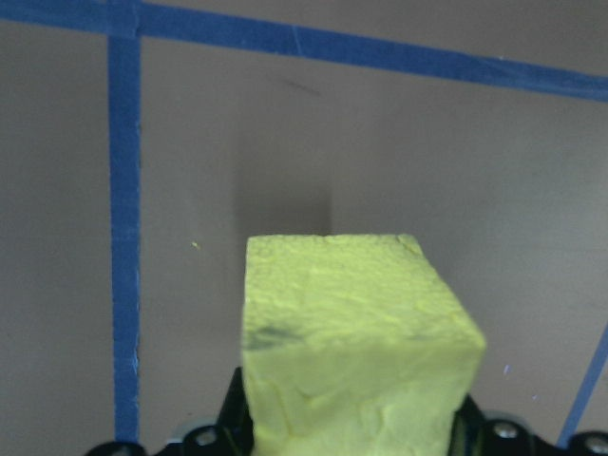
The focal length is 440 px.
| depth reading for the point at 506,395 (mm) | 244 |
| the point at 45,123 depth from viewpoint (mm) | 148 |
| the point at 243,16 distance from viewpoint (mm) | 149 |
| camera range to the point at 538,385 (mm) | 245 |
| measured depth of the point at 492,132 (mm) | 183 |
